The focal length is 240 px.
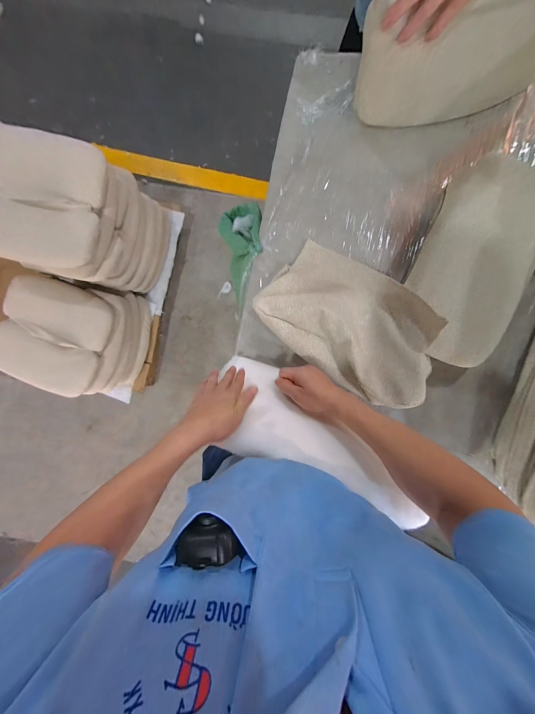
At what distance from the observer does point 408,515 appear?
384 millimetres

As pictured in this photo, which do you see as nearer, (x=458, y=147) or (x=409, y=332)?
(x=409, y=332)

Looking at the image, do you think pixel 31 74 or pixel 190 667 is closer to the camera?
pixel 190 667

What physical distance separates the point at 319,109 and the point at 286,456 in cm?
77.7

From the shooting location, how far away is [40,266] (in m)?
0.867

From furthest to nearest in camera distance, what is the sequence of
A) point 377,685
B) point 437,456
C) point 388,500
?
point 388,500 > point 437,456 > point 377,685

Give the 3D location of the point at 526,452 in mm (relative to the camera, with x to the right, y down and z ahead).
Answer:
(526, 193, 486)

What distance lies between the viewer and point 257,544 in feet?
0.659

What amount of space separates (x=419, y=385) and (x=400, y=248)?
334 millimetres

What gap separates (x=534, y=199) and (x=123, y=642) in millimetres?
900

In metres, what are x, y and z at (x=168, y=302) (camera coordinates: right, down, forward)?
(-0.566, -0.307, 1.363)

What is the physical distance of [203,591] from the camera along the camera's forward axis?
0.579ft

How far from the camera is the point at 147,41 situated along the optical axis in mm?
1351

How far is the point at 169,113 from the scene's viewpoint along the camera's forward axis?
54.65 inches

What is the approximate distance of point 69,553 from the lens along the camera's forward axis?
0.250 metres

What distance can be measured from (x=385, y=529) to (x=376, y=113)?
30.46 inches

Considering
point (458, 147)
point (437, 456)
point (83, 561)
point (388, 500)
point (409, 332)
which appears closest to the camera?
point (83, 561)

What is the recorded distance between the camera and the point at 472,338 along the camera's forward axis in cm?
50.1

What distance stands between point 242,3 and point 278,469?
2229mm

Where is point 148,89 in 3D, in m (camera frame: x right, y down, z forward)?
(-0.689, -1.548, 1.389)

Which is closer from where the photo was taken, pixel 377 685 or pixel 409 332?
pixel 377 685

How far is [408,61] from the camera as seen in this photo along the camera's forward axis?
44.6 cm

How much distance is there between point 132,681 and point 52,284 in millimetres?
1310
